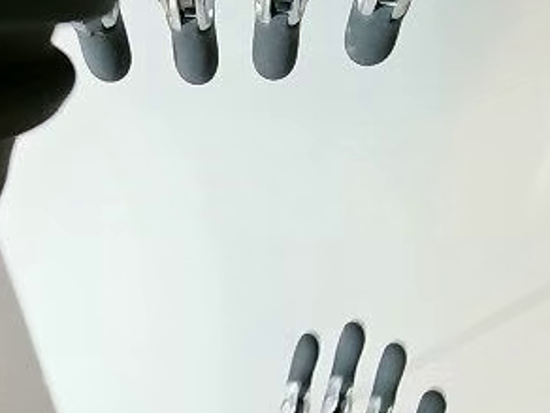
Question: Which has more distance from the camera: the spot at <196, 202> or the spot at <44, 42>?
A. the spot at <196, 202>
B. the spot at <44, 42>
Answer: A

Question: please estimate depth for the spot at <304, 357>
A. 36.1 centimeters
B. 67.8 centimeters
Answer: A

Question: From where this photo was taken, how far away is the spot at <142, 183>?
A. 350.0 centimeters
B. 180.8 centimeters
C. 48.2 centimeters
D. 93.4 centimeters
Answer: C

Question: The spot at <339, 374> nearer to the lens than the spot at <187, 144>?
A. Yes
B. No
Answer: A

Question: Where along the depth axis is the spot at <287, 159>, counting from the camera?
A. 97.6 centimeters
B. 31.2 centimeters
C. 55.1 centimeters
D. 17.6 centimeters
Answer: C

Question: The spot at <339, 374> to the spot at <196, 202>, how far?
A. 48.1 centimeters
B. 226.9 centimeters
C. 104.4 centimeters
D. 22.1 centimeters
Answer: D

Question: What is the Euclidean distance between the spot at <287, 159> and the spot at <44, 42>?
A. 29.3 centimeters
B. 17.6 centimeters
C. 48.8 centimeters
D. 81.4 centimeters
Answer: C

